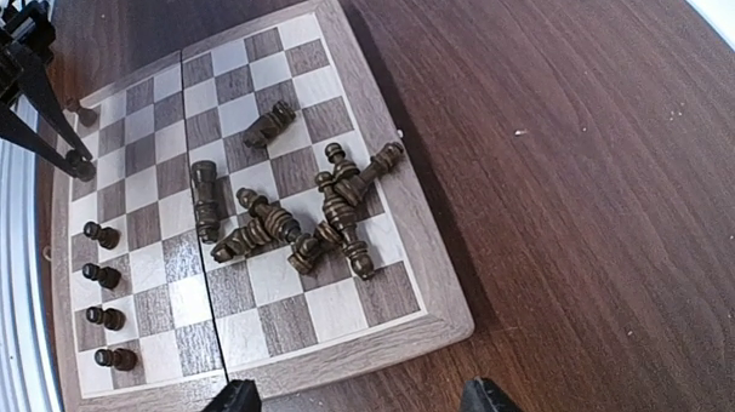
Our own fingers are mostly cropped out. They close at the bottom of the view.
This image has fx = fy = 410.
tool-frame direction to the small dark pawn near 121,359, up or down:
Down
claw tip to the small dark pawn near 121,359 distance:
200 millimetres
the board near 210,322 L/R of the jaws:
Left
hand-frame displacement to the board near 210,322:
Left 88 millimetres / down 82 millimetres / forward 113 millimetres
